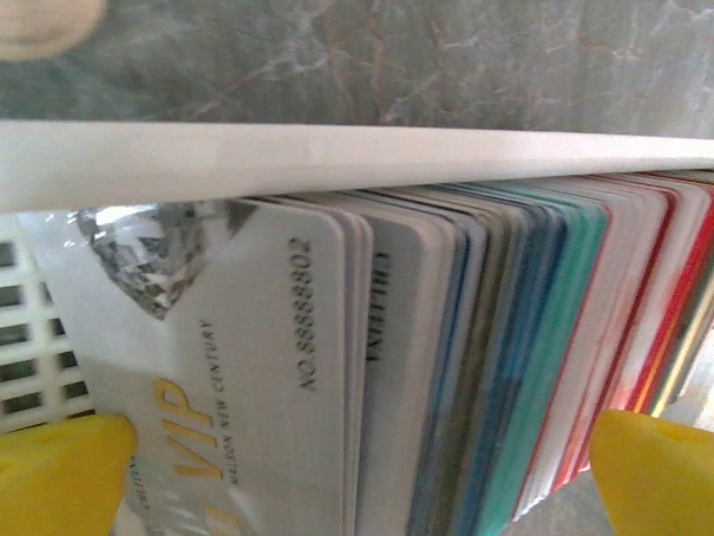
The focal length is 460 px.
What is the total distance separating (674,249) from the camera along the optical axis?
0.352 feet

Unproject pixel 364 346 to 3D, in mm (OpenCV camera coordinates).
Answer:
(1, 11, 64)

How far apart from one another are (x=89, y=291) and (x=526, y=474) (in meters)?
0.10

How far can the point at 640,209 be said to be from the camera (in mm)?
89

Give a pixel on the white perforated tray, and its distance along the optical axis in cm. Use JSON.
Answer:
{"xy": [332, 161], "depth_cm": 6.4}

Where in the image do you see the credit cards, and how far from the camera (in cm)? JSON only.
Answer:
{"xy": [449, 370], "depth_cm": 7.2}

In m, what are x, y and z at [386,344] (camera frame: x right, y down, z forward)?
(0.004, 0.011, 0.065)

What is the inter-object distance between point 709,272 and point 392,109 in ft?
0.33

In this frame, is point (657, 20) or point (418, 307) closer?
point (418, 307)

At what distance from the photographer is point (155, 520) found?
4.21 inches

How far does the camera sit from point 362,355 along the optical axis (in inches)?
2.57

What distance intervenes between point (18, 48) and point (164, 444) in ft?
0.24

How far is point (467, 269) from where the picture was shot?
64 mm

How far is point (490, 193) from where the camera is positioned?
0.08m

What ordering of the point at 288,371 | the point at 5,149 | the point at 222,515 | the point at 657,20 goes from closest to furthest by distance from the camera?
the point at 5,149, the point at 288,371, the point at 222,515, the point at 657,20

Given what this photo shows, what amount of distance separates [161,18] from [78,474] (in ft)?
0.26

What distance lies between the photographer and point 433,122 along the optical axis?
11.9cm

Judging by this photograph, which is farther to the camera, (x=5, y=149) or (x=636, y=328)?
(x=636, y=328)

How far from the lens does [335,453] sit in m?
0.07
